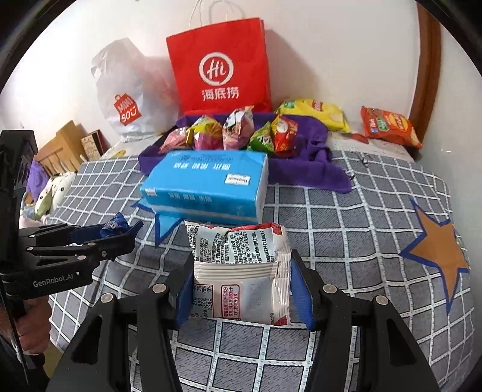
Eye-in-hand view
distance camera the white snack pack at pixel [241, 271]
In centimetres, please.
9.4 cm
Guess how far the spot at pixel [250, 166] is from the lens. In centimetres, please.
21.3 cm
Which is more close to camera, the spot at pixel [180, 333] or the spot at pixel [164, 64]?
the spot at pixel [180, 333]
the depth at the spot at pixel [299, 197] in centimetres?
25.0 cm
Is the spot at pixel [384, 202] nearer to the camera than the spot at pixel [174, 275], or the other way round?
the spot at pixel [174, 275]
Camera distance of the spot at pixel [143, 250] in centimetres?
21.3 cm
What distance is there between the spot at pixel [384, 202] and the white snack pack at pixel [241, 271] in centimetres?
25.5 cm
